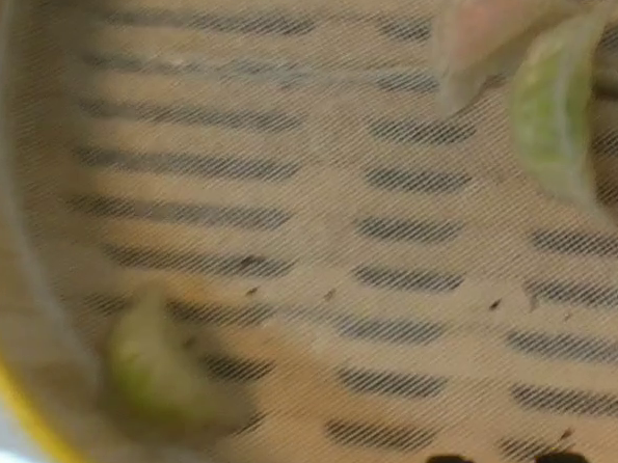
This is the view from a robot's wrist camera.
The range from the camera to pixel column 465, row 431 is 25.3 centimeters.
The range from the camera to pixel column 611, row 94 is 25.5 centimeters.
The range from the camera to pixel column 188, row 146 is 28.9 centimeters.
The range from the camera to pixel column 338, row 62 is 28.0 centimeters.
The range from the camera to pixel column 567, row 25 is 25.0 centimeters.
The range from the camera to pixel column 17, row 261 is 26.8 centimeters.
